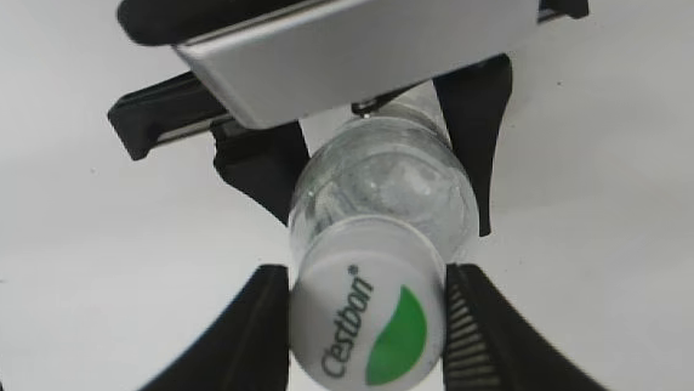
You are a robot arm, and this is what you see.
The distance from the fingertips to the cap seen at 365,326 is 0.005 m.
